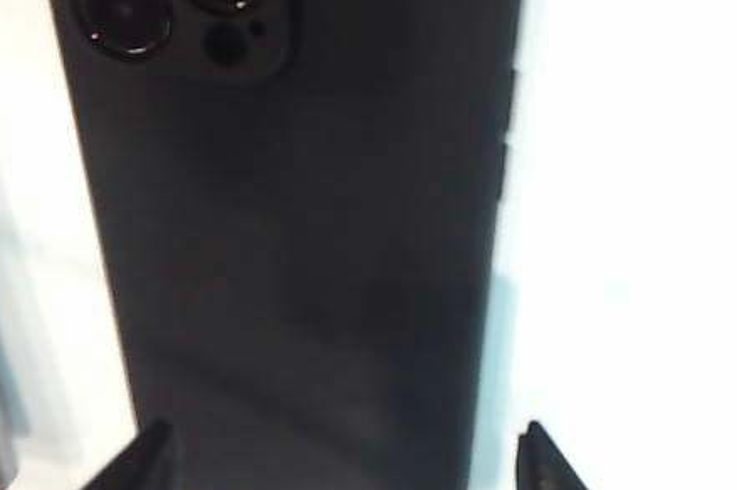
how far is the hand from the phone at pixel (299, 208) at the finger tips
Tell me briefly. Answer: Distance from the claw tips to the phone at pixel (299, 208) is estimated at 2.0 in.
